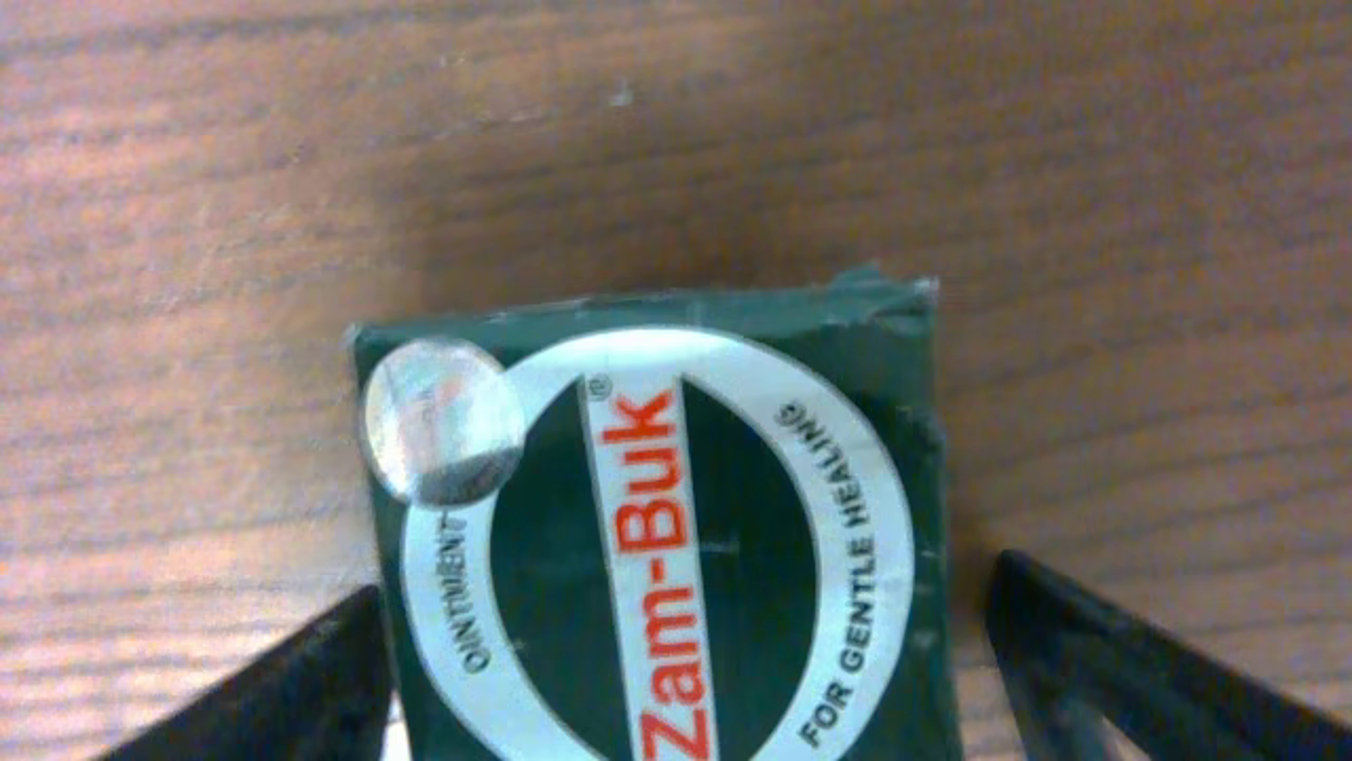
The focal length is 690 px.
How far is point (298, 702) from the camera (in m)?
0.07
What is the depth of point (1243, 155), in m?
0.09
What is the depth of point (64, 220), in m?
0.10
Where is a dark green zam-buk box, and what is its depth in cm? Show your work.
Location: (672, 603)
Edges: (379, 545), (942, 513)
Size in pixels = √((942 - 379)² + (545 - 513)²) = 564 px
Actual size ≈ 6.1 cm
Distance from the camera = focal length × actual size / size in pixels = 690 × 6.1 / 564 = 7.5 cm
